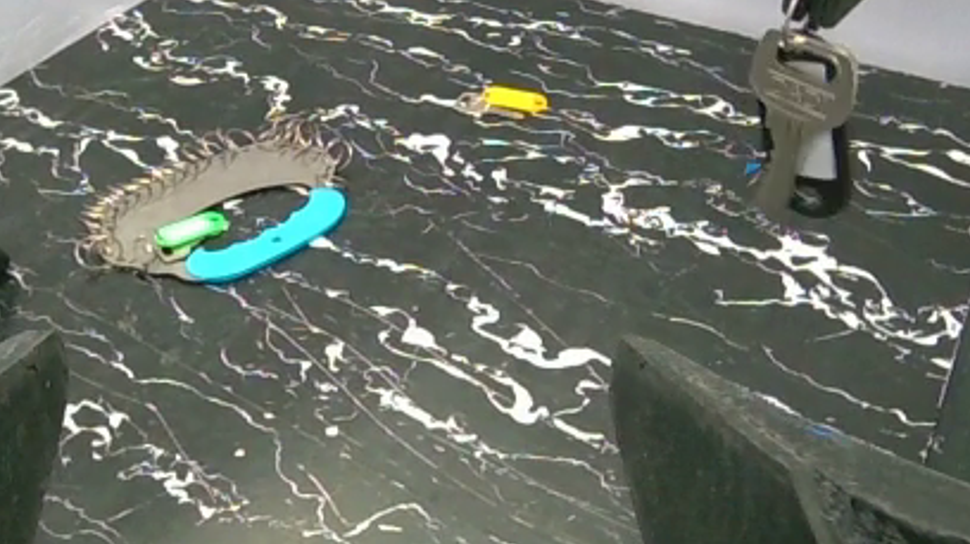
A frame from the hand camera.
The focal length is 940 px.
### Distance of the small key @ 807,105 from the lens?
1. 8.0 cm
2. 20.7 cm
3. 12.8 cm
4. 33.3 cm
2

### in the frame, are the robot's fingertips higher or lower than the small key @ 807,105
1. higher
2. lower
2

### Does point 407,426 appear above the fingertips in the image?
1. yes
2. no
2

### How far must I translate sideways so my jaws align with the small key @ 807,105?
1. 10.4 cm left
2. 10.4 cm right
2

